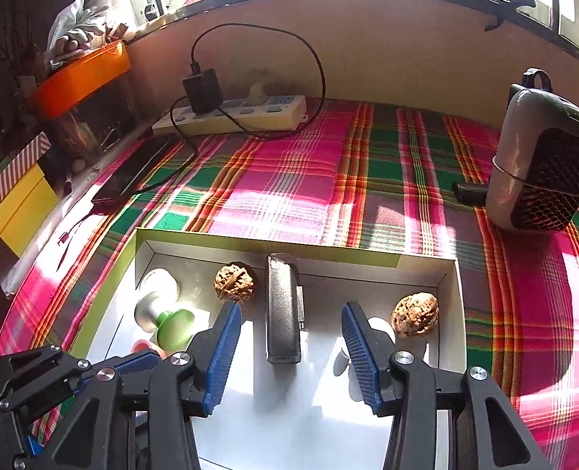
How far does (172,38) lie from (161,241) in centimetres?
42.8

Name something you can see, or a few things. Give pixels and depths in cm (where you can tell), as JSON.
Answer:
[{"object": "orange bin", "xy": [83, 79]}, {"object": "grey mesh-fronted speaker", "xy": [543, 149]}, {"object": "walnut", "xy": [235, 283], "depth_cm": 16.1}, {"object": "black charger", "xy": [202, 91], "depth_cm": 33.6}]

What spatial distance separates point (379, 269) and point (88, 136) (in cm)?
54.3

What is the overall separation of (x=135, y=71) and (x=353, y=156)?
499mm

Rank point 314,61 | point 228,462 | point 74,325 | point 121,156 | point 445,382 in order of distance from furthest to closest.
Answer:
point 121,156 → point 314,61 → point 74,325 → point 228,462 → point 445,382

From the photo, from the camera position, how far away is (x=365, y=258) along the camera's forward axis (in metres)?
0.154

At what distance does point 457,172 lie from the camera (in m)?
0.242

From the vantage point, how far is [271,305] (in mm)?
142

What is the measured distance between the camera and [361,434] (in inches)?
4.35

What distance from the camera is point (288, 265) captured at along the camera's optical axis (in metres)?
0.160

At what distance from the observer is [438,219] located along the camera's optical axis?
20.3cm

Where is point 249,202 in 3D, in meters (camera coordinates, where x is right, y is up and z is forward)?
(-0.037, 0.031, 0.242)

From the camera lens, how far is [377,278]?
16.5cm

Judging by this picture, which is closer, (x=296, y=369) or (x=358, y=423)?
(x=358, y=423)

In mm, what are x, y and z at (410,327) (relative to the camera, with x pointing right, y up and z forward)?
(66, -50, 126)

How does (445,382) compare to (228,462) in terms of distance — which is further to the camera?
(228,462)

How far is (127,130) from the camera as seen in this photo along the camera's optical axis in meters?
0.460

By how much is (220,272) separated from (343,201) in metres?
0.125
